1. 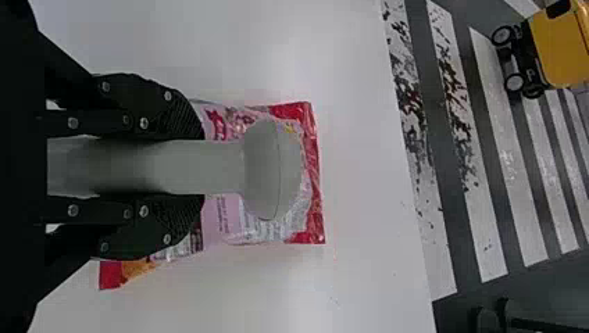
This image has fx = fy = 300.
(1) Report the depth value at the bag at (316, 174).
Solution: 37.0 cm
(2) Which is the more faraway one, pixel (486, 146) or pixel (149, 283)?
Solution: pixel (486, 146)
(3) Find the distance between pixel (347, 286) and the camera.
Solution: 41.1 cm
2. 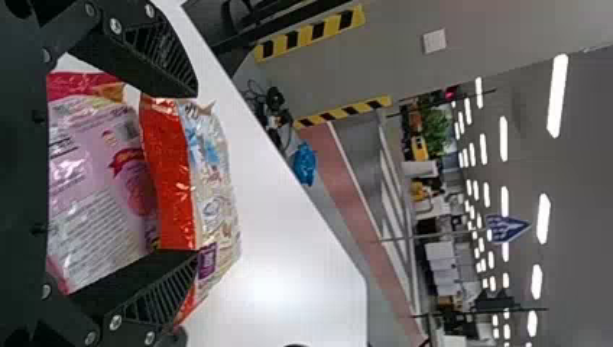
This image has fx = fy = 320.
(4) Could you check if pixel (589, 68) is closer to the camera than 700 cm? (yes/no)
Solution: yes
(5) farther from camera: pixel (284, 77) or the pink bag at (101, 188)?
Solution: pixel (284, 77)
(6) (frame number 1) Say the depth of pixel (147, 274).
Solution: 27.7 cm
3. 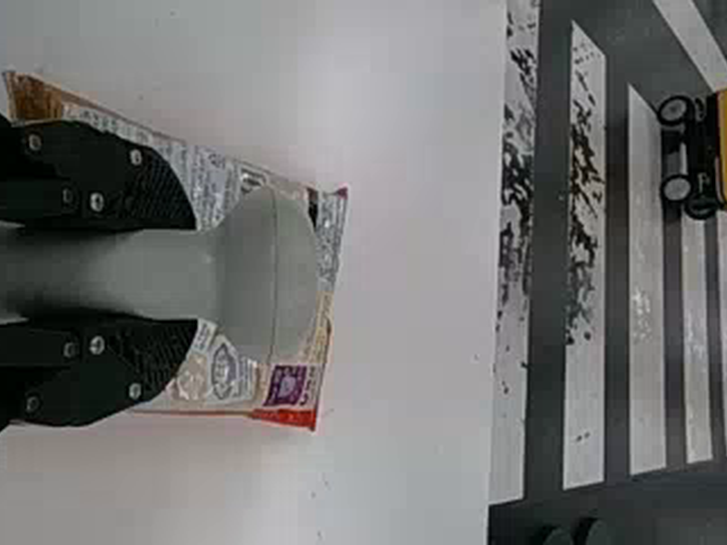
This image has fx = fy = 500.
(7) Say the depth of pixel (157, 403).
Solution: 23.9 cm
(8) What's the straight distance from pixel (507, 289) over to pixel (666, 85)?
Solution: 259.5 cm
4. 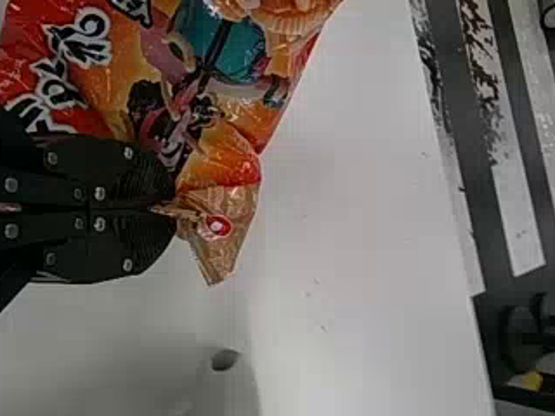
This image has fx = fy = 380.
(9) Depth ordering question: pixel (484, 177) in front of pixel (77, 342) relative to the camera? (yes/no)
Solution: no
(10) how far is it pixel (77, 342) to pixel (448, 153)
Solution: 187.2 cm
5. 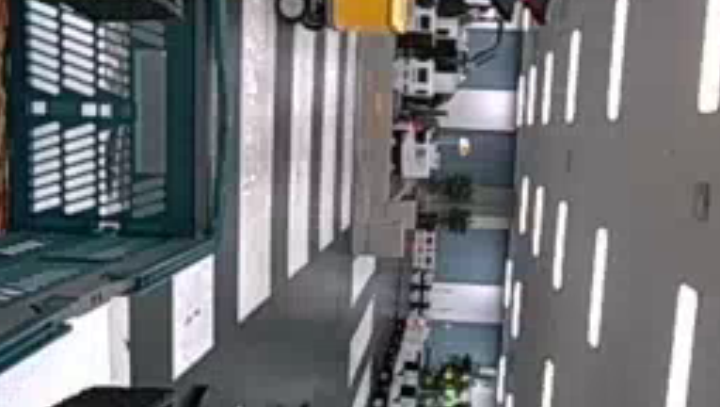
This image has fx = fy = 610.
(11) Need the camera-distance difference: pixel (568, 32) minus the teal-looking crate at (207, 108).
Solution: 824.9 cm
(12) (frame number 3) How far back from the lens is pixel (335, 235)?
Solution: 32.8 cm
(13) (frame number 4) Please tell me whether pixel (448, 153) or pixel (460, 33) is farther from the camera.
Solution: pixel (460, 33)
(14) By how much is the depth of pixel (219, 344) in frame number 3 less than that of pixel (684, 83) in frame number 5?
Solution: 391.3 cm
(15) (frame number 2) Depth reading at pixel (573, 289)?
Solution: 492.7 cm
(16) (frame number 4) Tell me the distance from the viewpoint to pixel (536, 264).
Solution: 213.2 cm
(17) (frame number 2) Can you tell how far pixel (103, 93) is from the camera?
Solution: 28.2 cm
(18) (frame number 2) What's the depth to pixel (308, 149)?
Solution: 257.6 cm
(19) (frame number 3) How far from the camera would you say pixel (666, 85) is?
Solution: 347.3 cm
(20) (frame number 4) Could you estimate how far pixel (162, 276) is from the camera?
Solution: 23.5 cm
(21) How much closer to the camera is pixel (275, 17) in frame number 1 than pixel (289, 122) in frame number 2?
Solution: 189.9 cm
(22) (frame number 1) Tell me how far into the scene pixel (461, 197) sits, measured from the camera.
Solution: 210.0 cm
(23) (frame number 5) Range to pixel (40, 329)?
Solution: 28.2 cm
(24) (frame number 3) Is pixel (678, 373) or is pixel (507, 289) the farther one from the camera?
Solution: pixel (678, 373)
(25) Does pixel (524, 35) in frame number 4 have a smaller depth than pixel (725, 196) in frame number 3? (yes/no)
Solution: yes
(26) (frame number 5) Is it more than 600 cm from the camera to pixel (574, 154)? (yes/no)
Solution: yes
